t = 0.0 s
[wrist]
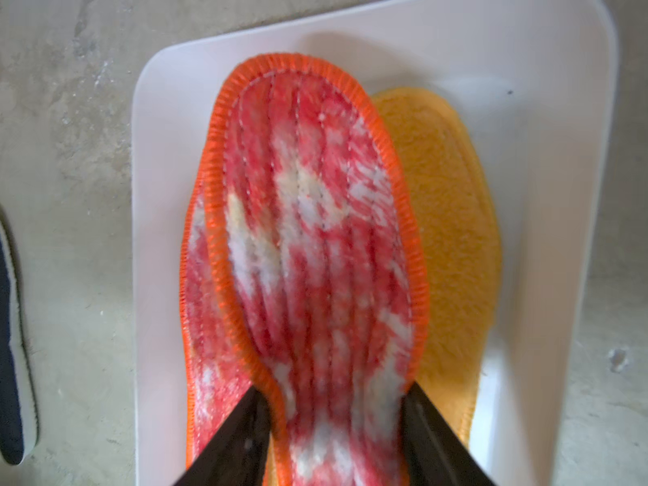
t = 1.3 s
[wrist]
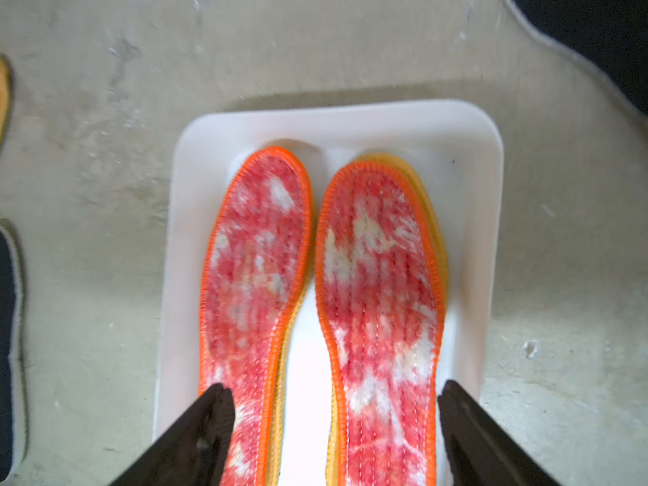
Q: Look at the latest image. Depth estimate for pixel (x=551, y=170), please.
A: approx. 148 millimetres
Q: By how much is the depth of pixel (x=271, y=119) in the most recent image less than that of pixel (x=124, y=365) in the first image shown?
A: 60 millimetres
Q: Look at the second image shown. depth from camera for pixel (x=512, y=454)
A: approx. 64 millimetres
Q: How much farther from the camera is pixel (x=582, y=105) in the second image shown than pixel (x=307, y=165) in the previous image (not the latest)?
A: 58 millimetres
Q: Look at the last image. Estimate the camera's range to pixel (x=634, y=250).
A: approx. 136 millimetres
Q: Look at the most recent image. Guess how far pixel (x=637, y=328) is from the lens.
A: approx. 135 millimetres
